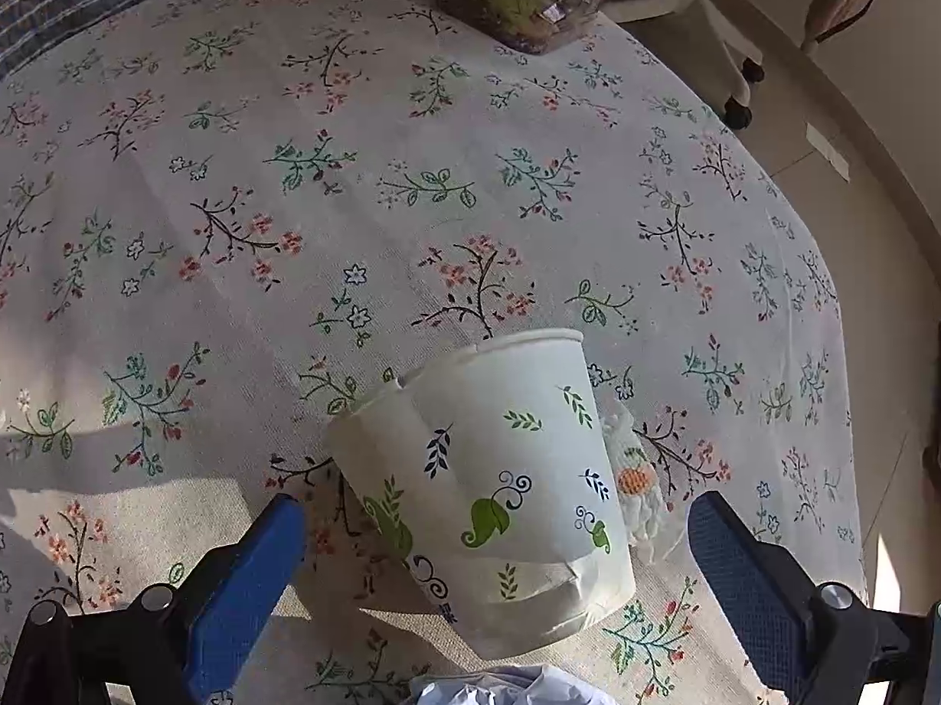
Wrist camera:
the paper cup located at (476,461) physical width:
64mm.
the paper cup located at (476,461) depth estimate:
114mm.
